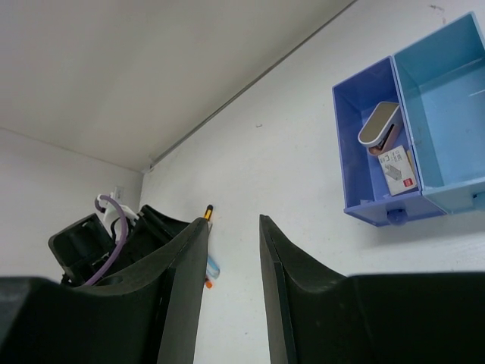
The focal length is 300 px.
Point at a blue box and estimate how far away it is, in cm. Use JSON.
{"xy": [440, 70], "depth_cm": 33.3}
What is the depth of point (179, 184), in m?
0.759
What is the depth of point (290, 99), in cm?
54.0
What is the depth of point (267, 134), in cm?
55.7
